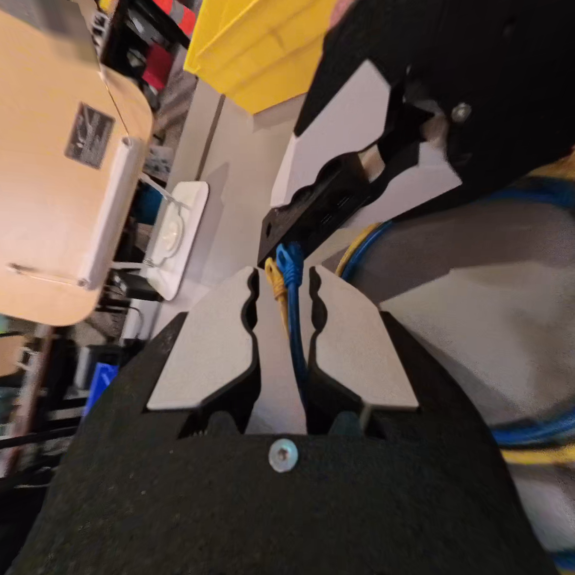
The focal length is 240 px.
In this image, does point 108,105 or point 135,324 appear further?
point 135,324

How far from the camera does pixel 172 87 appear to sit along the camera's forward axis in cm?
316.7

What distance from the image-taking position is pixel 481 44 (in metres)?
0.070

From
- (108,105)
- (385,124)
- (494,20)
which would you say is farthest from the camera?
(108,105)

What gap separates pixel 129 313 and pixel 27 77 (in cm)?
43.9

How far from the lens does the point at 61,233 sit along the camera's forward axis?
31.9 centimetres

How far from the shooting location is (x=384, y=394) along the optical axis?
0.211ft

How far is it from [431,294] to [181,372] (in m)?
0.163

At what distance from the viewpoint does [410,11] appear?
2.77 inches

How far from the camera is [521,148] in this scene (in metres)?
0.090

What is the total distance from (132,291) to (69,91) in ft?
0.957

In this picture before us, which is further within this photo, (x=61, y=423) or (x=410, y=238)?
(x=61, y=423)

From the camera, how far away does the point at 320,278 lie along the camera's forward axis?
11.2cm

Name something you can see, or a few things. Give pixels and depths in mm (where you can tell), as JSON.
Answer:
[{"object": "yellow plug", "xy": [271, 270], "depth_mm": 159}, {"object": "white table", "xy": [236, 149], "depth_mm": 386}, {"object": "blue cord", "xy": [297, 336]}, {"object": "blue plug", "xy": [290, 255], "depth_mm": 144}, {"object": "switch", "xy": [311, 214], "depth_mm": 138}, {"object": "pale wooden board", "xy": [46, 186], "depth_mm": 308}]

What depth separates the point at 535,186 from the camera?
14.0cm

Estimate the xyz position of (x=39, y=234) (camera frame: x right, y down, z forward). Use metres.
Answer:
(-0.323, -0.069, 0.314)

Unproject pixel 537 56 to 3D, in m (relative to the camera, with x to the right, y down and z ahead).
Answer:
(0.071, -0.066, 0.069)
